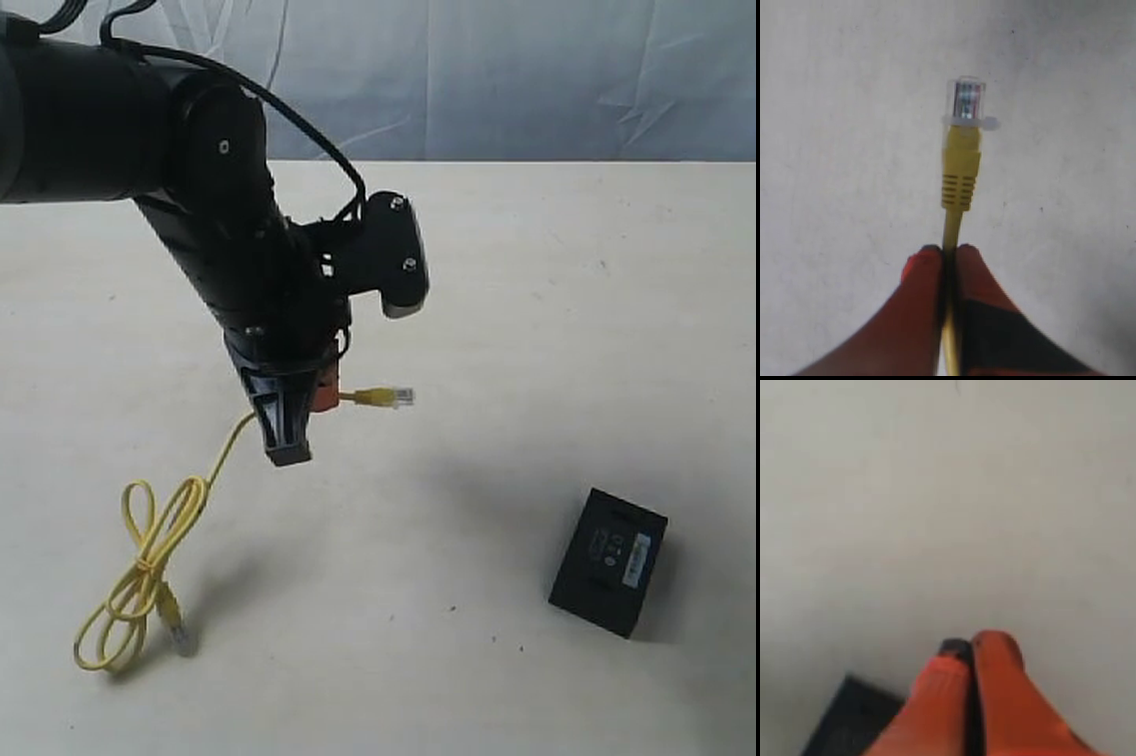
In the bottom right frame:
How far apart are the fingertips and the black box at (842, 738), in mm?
Approx. 222 mm.

